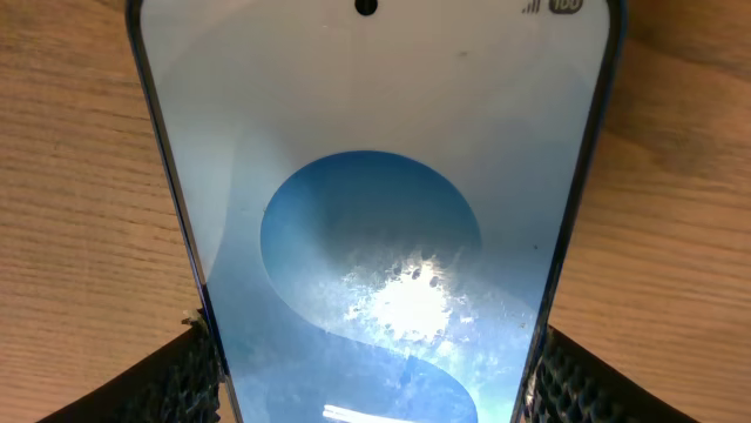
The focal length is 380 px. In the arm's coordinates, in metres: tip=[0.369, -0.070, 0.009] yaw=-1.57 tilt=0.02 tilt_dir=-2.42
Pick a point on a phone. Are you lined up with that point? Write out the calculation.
Phone: at (370, 201)
Going straight down, the gripper lands at: (374, 346)
Error right in the image: about -0.001 m
Error up in the image: about 0.042 m
Image right, in the arm's axes = (cos(yaw), sin(yaw)) = (cos(-1.57), sin(-1.57)) = (0.001, -1.000)
Image up, in the arm's axes = (-sin(yaw), cos(yaw)) = (1.000, 0.001)
Move = error right * image right + error up * image up = -0.001 * (0.001, -1.000) + 0.042 * (1.000, 0.001) = (0.042, 0.001) m
New position = tip + move = (0.369, -0.070) + (0.042, 0.001) = (0.411, -0.069) m
Length of the move = sqrt(0.042^2 + 0.001^2) = 0.042 m
Lined up (within 0.02 m)? 0.042 >= 0.02, so no
